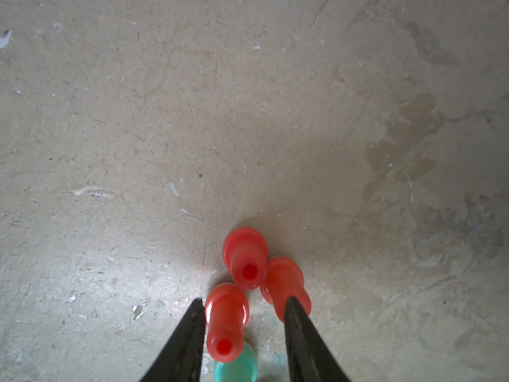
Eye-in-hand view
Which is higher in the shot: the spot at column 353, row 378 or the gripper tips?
the gripper tips

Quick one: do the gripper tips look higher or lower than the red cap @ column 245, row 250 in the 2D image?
lower

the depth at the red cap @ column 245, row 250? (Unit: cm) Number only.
11.1

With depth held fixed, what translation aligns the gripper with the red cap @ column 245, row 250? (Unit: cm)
right by 0.0; up by 1.1

